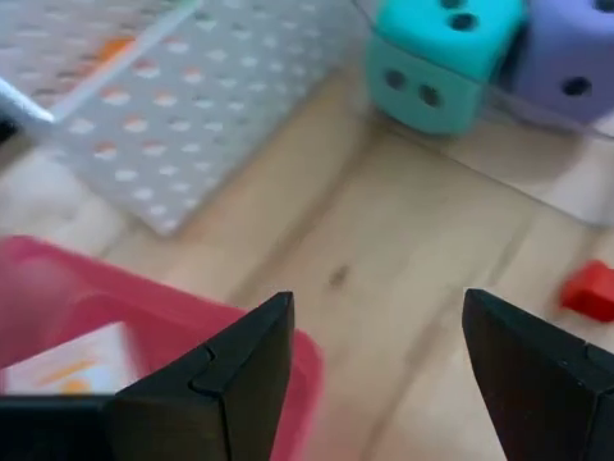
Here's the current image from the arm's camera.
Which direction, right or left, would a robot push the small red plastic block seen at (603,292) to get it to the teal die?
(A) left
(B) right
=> (A) left
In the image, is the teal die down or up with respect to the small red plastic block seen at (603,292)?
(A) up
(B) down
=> (A) up
